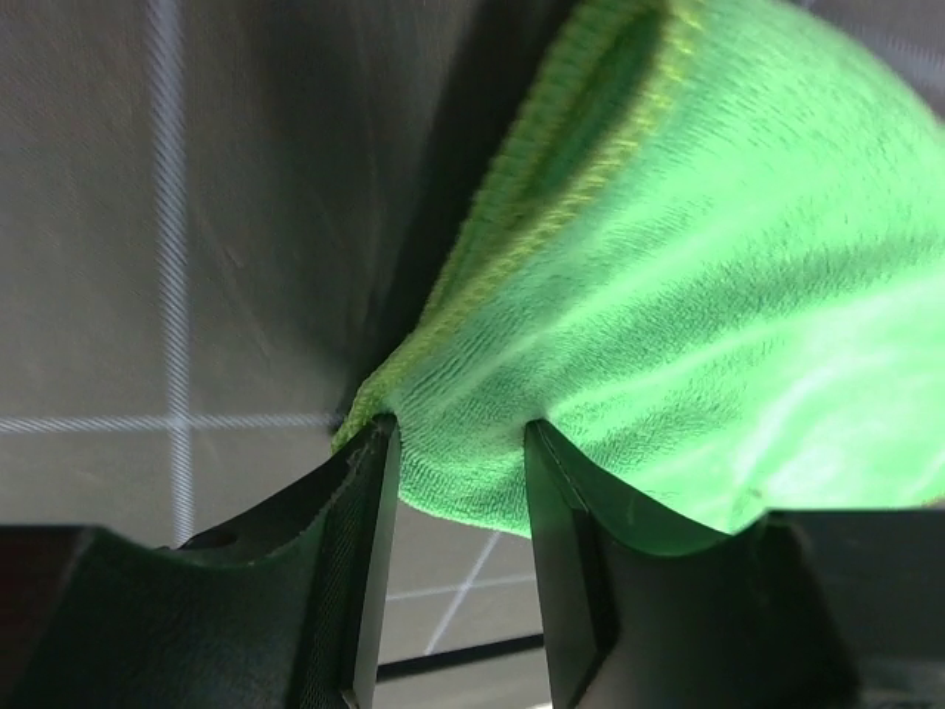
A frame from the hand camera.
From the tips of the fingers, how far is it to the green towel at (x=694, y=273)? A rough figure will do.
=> The Euclidean distance from the gripper fingertips to the green towel is 67 millimeters.
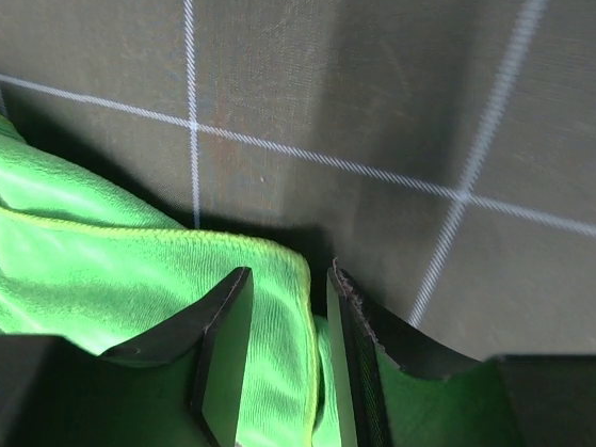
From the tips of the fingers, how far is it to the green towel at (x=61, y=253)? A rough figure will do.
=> The Euclidean distance from the gripper fingertips to the green towel is 130 millimeters.
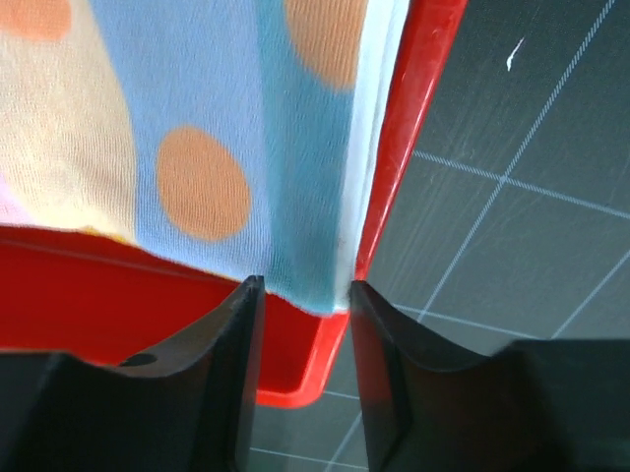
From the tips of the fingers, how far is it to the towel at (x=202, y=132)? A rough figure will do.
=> The Euclidean distance from the gripper fingertips to the towel is 67 millimeters.
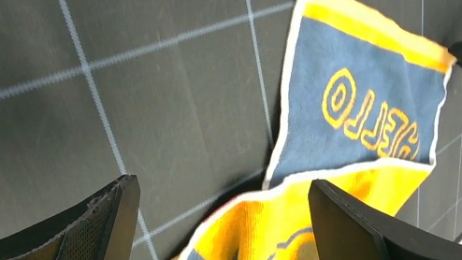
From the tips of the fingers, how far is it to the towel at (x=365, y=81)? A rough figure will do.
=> The Euclidean distance from the gripper fingertips to the towel is 221 millimeters.
